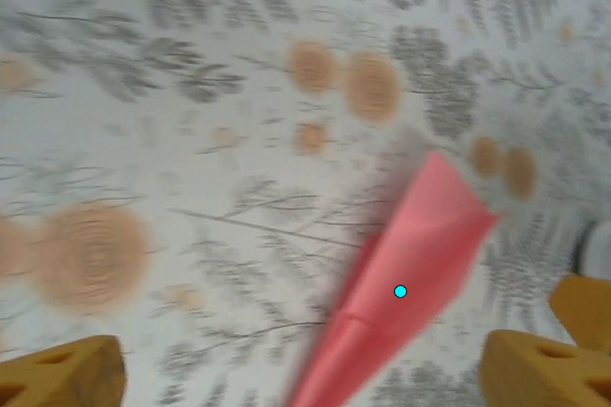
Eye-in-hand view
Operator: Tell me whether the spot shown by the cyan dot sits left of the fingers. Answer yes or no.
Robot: no
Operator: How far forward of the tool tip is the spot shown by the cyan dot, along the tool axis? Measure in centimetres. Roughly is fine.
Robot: 13
